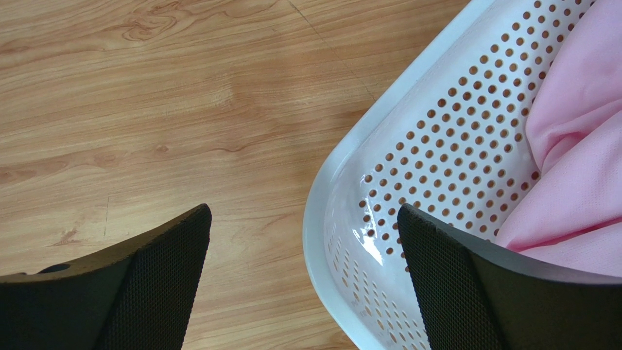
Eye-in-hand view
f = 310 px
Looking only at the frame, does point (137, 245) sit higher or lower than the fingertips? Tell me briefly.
In the frame, point (137, 245) appears lower than the fingertips.
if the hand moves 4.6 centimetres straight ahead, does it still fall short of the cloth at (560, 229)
nope
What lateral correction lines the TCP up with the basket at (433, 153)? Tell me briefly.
About 10.2 centimetres right.
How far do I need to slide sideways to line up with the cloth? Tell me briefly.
17.4 centimetres right or so.
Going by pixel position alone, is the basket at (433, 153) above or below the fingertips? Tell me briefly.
The basket at (433, 153) appears above the fingertips in the image.
